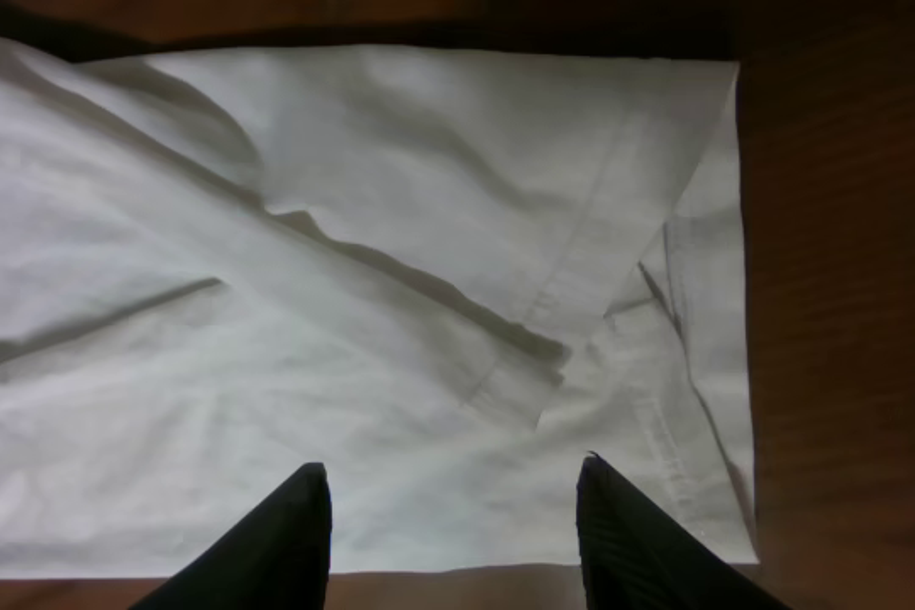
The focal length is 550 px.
How far laterally do the gripper fingers have to travel to be aligned with the white cloth at (432, 341) (meters)? Count right as positive.

-0.006

tcp to the white cloth at (432, 341) along the approach axis, how far
Answer in meters.

0.087

